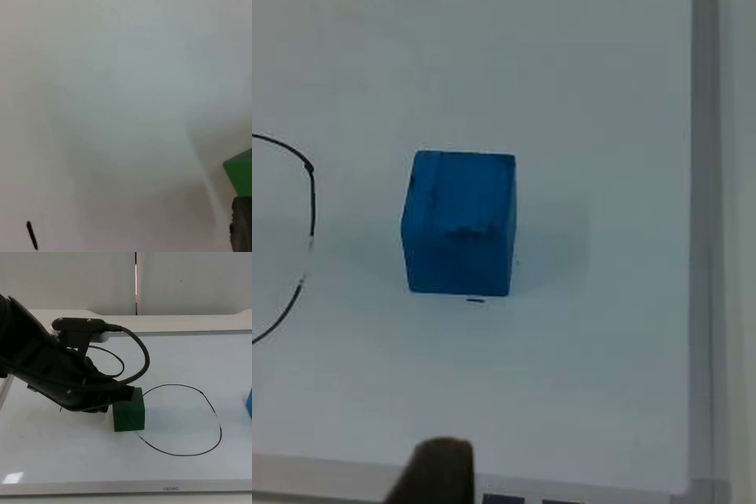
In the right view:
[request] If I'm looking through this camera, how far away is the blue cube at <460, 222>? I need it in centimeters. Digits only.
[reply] 44
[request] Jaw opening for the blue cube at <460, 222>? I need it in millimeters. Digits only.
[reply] 52
